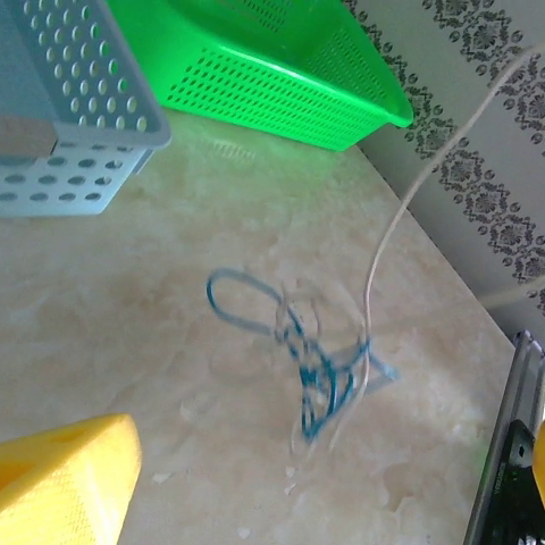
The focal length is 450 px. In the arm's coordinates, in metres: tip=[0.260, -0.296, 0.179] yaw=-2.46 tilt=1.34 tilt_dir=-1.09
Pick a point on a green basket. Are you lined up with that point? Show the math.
Green basket: pixel (291, 68)
Going straight down, the gripper lands: below the picture
Error right in the picture ≈ -0.003 m
Error up in the picture ≈ 0.340 m
Picture right, in the arm's axes = (cos(yaw), sin(yaw)) = (cos(-2.46), sin(-2.46)) = (-0.777, -0.630)
Picture up, in the arm's axes = (-sin(yaw), cos(yaw)) = (0.630, -0.777)
Move = error right * picture right + error up * picture up = -0.003 * (-0.777, -0.630) + 0.340 * (0.630, -0.777) = (0.217, -0.262) m
New position = tip + move = (0.260, -0.296) + (0.217, -0.262) = (0.477, -0.558) m
Distance to move = sqrt(0.217^2 + (-0.262)^2) = 0.340 m
Lined up (within 0.02 m)? 0.340 >= 0.02, so no
